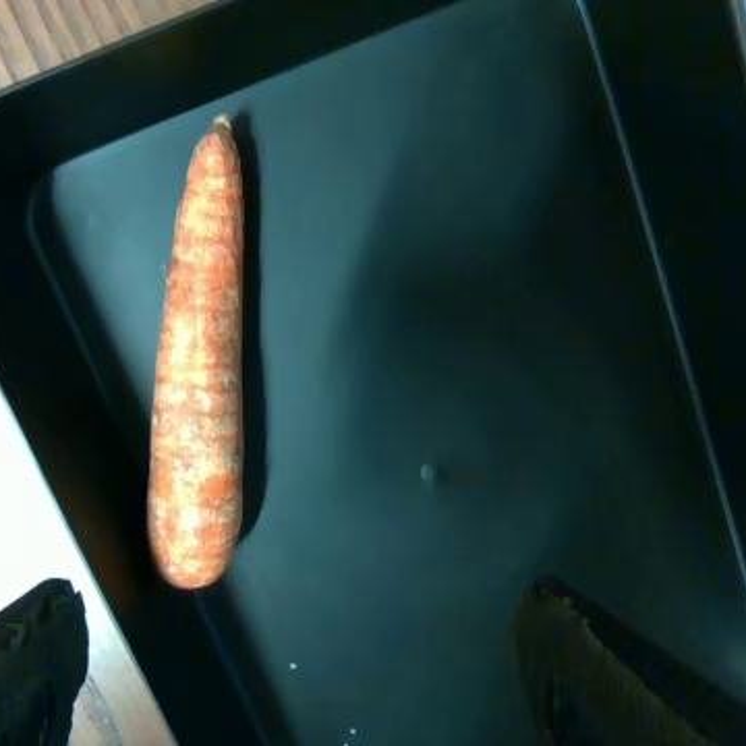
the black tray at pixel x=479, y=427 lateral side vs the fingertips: right
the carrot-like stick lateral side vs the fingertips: left
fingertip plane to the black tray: 10.8 cm
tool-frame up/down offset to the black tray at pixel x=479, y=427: down by 3.4 cm
